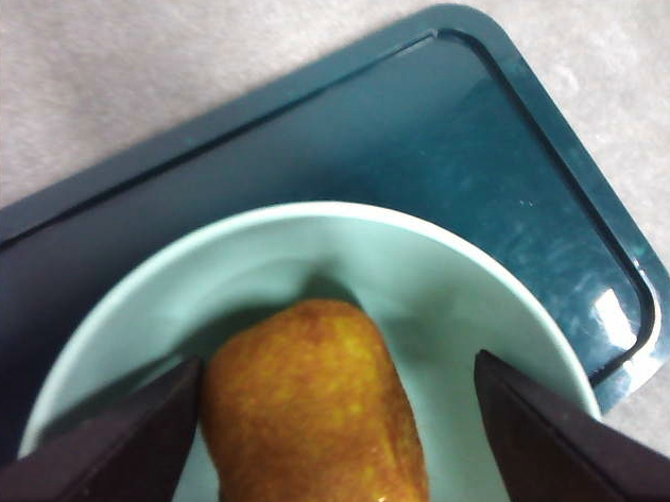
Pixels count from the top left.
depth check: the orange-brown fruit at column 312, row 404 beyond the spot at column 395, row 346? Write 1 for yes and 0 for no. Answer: 0
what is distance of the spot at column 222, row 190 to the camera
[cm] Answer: 16.6
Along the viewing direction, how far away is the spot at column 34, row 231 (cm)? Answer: 15.3
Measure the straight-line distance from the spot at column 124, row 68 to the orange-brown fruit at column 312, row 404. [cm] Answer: 13.6
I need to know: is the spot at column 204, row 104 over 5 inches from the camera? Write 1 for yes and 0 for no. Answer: 1
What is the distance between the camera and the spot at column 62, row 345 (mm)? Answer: 148
